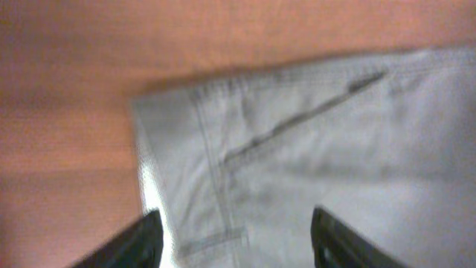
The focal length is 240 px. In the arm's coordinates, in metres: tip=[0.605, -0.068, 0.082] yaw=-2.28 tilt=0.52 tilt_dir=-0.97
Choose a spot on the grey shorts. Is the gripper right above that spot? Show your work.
Grey shorts: pixel (341, 134)
Spot straight below the gripper: (219, 184)
Gap right in the image: about 0.099 m
Gap up in the image: about 0.040 m
Image right, in the arm's axes = (cos(yaw), sin(yaw)) = (cos(-2.28), sin(-2.28)) = (-0.651, -0.759)
Image up, in the arm's axes = (-sin(yaw), cos(yaw)) = (0.759, -0.651)
Move = gap right * image right + gap up * image up = 0.099 * (-0.651, -0.759) + 0.040 * (0.759, -0.651) = (-0.034, -0.101) m
Target = tip + move = (0.605, -0.068) + (-0.034, -0.101) = (0.571, -0.169) m
Distance to move = sqrt((-0.034)^2 + (-0.101)^2) = 0.107 m
Lined up (within 0.02 m)? 0.107 >= 0.02, so no
